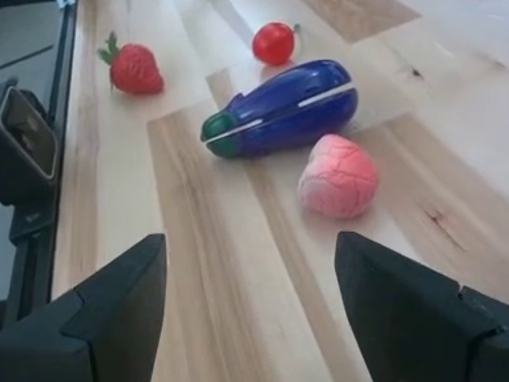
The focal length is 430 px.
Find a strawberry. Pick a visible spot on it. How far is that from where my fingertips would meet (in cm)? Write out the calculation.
Where the fingertips would meet: at (253, 248), depth ≈ 10.9 cm
Strawberry: at (134, 73), depth ≈ 27.4 cm
Forward = object depth - fingertip depth = 27.4 - 10.9 = 16.5 cm
Right of the fingertips ≈ -5.9 cm
Down from the fingertips ≈ -8.2 cm
Straight-line distance = sqrt(forward^2 + right^2 + down^2) = sqrt(16.5^2 + (-5.9)^2 + (-8.2)^2) = 19.3 cm
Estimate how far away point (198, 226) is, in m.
0.19
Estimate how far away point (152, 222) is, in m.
0.20
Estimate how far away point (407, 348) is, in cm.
7.4
